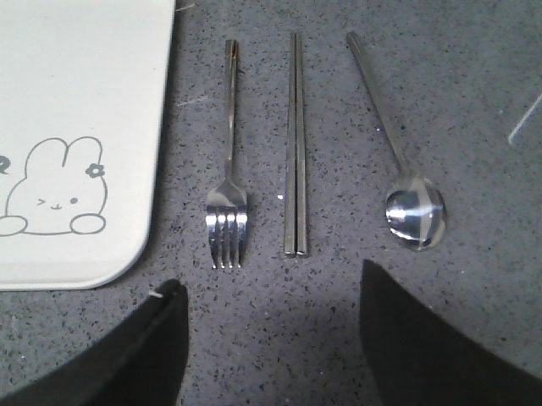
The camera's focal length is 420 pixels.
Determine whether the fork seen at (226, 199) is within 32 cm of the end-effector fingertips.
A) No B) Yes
B) Yes

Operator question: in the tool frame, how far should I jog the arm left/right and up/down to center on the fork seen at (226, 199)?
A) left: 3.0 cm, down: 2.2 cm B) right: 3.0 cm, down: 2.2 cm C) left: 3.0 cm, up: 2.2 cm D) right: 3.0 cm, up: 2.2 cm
A) left: 3.0 cm, down: 2.2 cm

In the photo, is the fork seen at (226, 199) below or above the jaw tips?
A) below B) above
B) above

